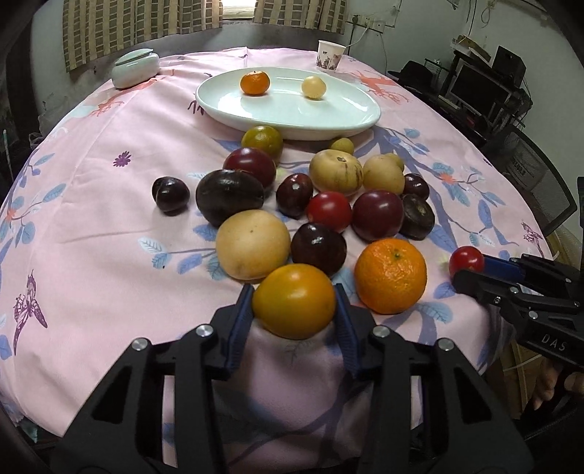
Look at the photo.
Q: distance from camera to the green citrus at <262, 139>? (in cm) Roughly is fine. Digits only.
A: 18
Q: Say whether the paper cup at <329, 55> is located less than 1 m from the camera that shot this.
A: yes
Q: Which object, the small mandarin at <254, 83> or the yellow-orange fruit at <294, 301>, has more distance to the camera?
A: small mandarin
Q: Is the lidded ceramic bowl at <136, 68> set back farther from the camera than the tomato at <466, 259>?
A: yes
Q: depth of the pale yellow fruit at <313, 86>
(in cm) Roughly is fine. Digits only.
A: 29
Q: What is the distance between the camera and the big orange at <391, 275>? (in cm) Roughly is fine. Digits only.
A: 11
